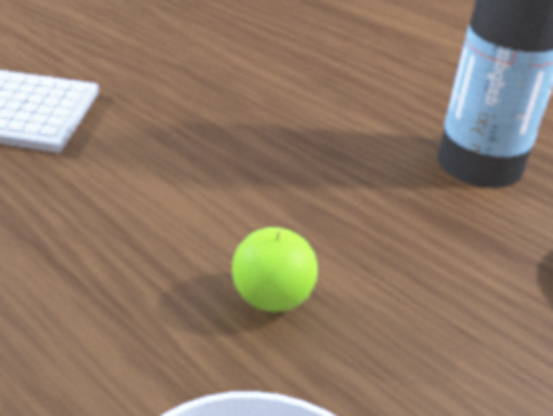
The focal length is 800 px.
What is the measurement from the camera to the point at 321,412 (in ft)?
1.626

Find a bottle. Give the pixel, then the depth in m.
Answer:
(517,33), 0.749 m

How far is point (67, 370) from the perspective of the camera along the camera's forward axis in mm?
617

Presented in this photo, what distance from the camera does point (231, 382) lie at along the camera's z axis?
62.5cm

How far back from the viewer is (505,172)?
2.771 ft

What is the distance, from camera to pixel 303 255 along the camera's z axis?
2.166ft

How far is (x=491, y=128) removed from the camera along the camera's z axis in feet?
2.662

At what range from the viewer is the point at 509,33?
751 mm

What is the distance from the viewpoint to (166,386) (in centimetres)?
61.6
